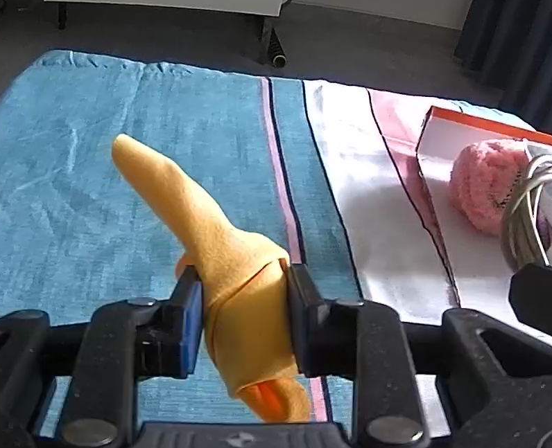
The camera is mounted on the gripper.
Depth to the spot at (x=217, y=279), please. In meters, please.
The spot at (x=217, y=279) appears at a camera distance of 0.139 m.

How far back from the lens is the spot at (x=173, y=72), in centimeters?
The estimated depth of the spot at (x=173, y=72) from the camera is 47.9 cm.

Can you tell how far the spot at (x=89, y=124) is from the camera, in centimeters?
In this image, the depth of the spot at (x=89, y=124) is roughly 40.7 cm.

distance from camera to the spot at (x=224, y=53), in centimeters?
In camera coordinates, the spot at (x=224, y=53) has a depth of 138.6 cm.

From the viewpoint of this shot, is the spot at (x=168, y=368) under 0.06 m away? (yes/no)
no

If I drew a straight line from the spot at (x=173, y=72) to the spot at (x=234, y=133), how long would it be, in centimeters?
The segment joining the spot at (x=173, y=72) and the spot at (x=234, y=133) has a length of 10.3 cm.

